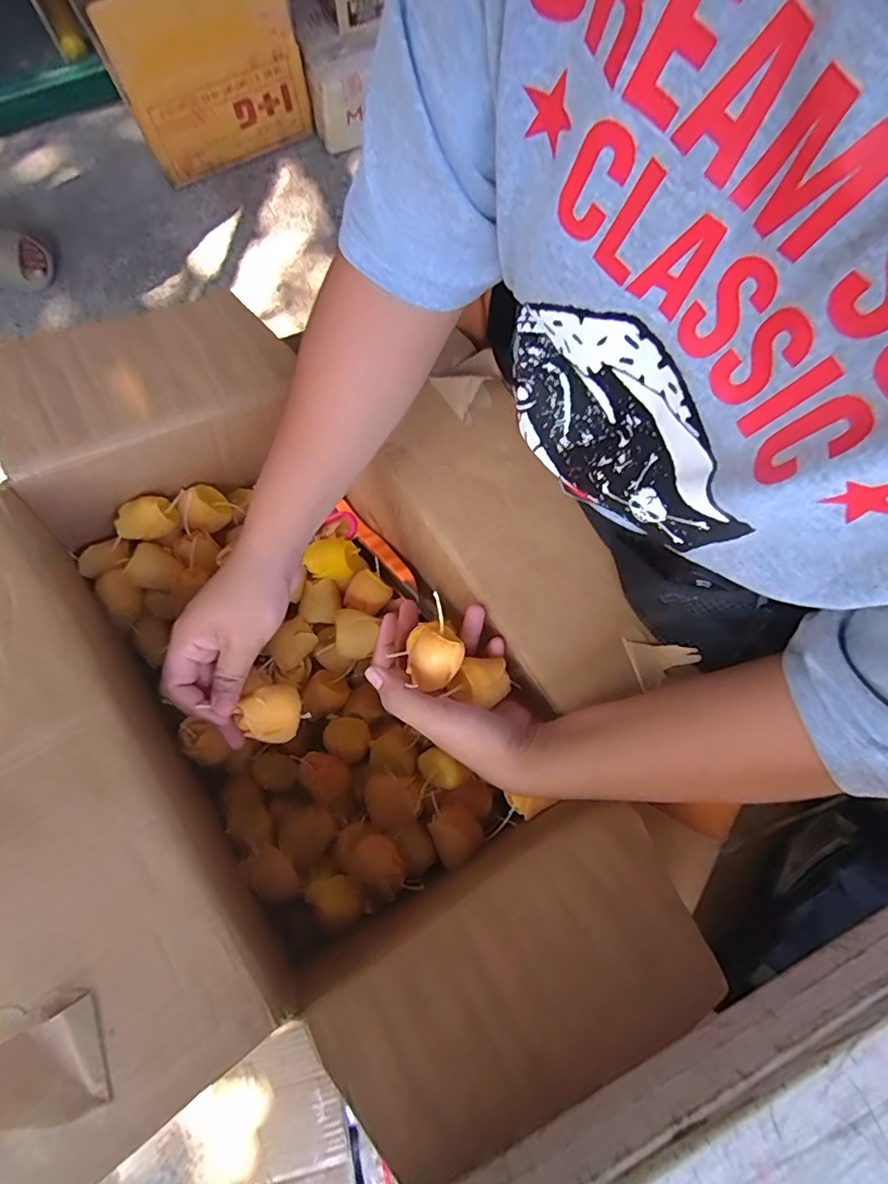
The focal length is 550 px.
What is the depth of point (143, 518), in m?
0.432
